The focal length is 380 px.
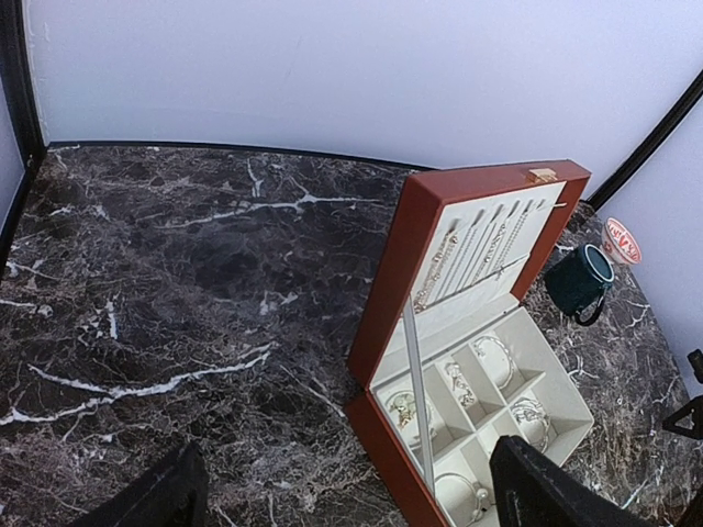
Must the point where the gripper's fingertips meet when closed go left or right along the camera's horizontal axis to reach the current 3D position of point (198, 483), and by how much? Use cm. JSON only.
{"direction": "left", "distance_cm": 4.2}

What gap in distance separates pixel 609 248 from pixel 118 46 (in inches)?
34.98

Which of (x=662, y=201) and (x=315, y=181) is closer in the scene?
(x=315, y=181)

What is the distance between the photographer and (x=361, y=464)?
301 millimetres

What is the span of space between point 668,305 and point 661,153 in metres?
0.370

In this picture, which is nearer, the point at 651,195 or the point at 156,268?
the point at 156,268

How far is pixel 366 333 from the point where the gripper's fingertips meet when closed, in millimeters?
168

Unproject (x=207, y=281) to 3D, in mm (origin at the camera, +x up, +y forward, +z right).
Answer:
(-16, 356, -133)

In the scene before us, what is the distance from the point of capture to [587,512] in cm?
5.0

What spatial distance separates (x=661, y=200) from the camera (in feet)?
2.210

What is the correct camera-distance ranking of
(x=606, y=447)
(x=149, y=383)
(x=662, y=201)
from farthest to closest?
(x=662, y=201), (x=606, y=447), (x=149, y=383)

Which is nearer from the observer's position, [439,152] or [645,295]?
[439,152]

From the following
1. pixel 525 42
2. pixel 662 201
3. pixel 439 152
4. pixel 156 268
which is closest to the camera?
pixel 156 268

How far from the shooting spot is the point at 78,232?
1.088 feet

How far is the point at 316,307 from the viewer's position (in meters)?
0.381

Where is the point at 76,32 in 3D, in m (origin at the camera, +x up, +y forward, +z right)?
(0.265, 0.297, -0.303)

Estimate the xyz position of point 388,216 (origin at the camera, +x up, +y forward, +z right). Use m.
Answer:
(0.064, 0.498, 0.062)

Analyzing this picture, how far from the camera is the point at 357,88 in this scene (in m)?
0.471

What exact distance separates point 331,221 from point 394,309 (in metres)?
0.249

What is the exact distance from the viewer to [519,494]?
0.245 ft

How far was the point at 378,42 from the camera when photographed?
1.370 feet

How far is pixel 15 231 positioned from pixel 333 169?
0.416m

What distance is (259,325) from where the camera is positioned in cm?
34.9

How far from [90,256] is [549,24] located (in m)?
0.668

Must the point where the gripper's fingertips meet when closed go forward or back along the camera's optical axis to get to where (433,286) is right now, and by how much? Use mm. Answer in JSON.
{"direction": "forward", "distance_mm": 179}

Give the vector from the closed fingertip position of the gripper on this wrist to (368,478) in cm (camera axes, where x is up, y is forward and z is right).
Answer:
(-13.3, 20.3, 2.1)

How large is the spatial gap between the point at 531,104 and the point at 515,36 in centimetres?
14.5
